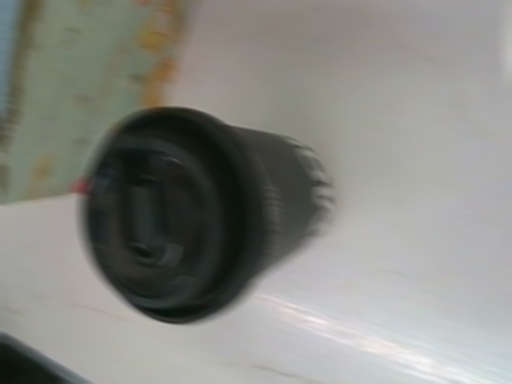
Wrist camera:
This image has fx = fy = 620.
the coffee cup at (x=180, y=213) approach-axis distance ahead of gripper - 5.0 in
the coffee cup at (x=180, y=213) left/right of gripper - Left
